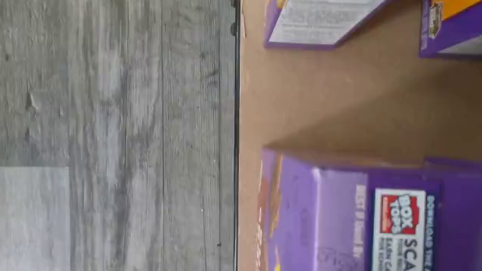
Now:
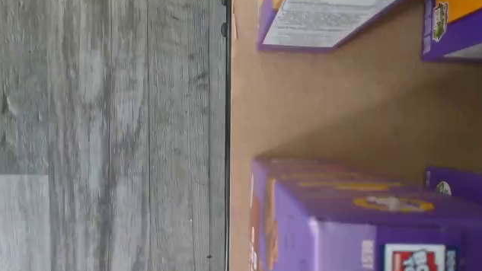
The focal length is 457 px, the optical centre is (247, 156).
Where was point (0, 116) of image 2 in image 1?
[24, 112]
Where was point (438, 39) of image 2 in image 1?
[433, 36]
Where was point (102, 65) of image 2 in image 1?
[119, 63]
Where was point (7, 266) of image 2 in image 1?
[29, 252]
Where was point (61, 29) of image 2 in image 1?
[81, 30]
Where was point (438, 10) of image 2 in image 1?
[434, 9]
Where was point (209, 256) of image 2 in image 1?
[219, 244]
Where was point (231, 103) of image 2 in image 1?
[240, 98]
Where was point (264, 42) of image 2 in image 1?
[270, 39]
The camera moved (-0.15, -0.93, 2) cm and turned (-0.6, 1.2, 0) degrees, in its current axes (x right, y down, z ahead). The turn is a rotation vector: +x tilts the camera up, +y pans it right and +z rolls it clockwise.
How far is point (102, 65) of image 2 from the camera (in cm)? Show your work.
In image 1: (119, 63)
Lens distortion: small
Corrected for the turn = (119, 63) rotated by (0.6, -1.2, 0) degrees = (108, 57)
Parallax in y = 57 − 65 = -8 px, too small to triangulate
Depth ≈ 35.4 cm
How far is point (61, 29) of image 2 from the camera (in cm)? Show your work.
In image 1: (81, 30)
Lens distortion: small
Corrected for the turn = (81, 30) rotated by (0.6, -1.2, 0) degrees = (70, 24)
Parallax in x = 70 − 61 = 9 px, too small to triangulate
Depth ≈ 35.0 cm
